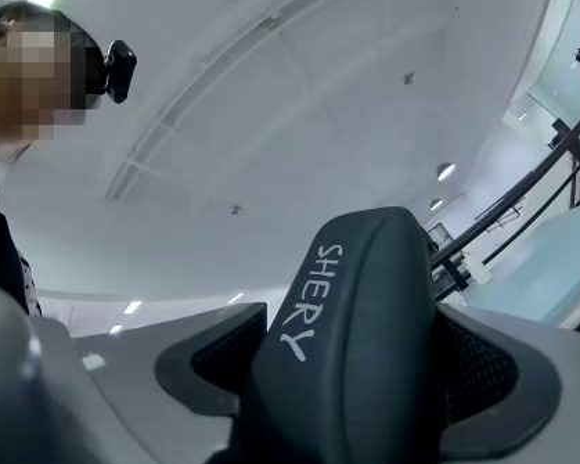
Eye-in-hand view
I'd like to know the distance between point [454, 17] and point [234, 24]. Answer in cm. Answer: Approximately 355.3 cm.
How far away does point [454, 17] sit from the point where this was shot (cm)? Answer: Approximately 165.2 cm.
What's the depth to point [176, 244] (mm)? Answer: Approximately 3803 mm.
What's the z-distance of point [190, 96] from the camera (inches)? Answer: Approximately 79.2 in.
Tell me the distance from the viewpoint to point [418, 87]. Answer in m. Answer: Approximately 3.002 m.
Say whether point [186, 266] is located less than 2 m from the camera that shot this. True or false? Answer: False.
